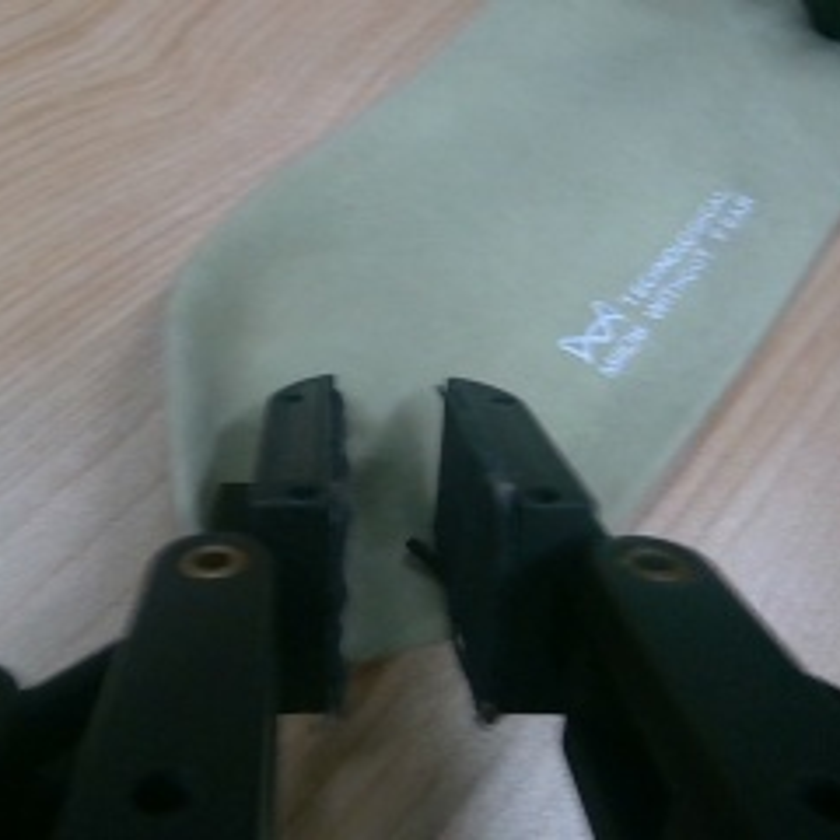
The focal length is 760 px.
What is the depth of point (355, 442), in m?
0.10
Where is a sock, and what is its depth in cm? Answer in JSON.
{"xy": [558, 229], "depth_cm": 11.7}
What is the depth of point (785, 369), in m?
0.12
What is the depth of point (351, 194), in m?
0.12
